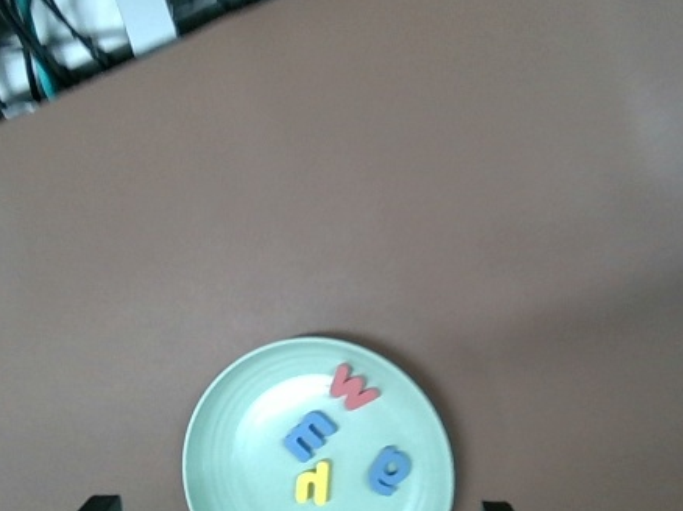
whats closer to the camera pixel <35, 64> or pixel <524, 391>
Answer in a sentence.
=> It's pixel <524, 391>.
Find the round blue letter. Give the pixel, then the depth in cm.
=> <390, 468>, 43.9 centimeters
